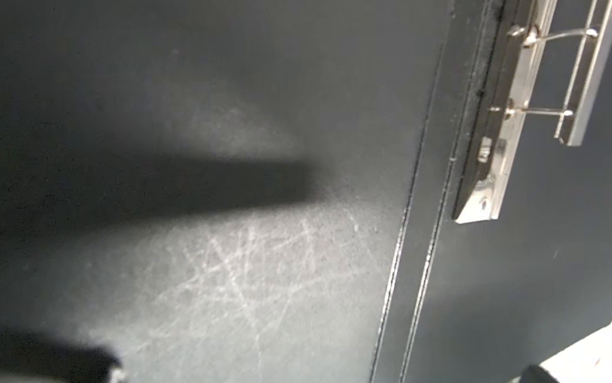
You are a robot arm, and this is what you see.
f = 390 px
pixel column 588, row 63 camera depth (mm) = 125
3D dist pixel column 588, row 63 to pixel column 6, row 183 (mm) = 161
nearest to cam (pixel column 366, row 116|pixel column 6, row 183) = pixel column 6, row 183
Euclidean distance pixel column 494, row 184 to pixel column 50, row 323 (mm) = 141
pixel column 366, row 116 / pixel column 501, row 184 distance (mm) = 75
pixel column 501, row 184 depth (mm) = 150
